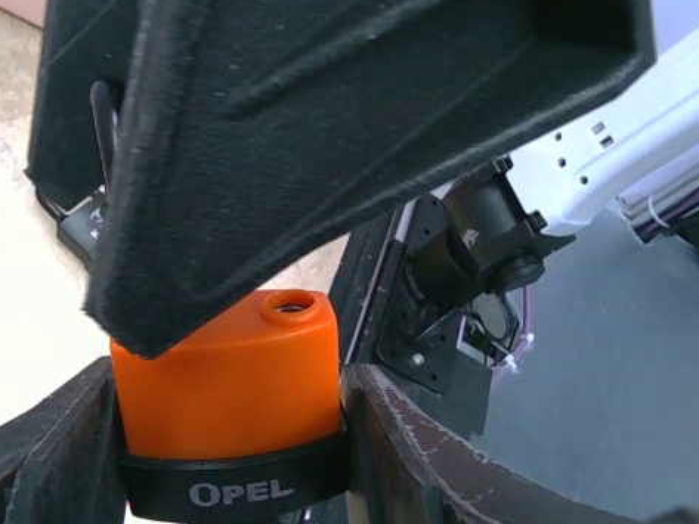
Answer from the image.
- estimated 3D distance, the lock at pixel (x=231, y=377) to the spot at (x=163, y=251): 3.9 cm.
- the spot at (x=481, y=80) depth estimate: 8.9 cm.
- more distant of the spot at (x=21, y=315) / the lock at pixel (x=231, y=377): The spot at (x=21, y=315).
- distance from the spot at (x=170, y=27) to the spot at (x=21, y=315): 38.1 cm.
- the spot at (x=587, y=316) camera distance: 67.8 cm.
